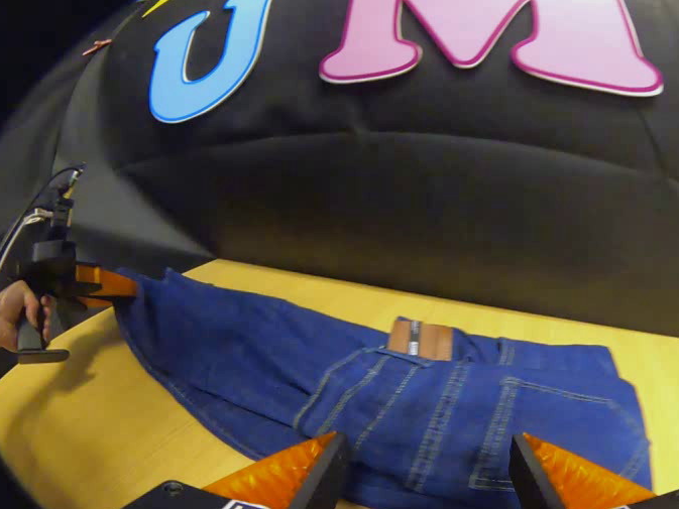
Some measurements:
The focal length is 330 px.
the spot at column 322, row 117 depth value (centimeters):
35.4
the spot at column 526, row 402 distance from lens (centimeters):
17.6
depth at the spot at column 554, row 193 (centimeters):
26.6
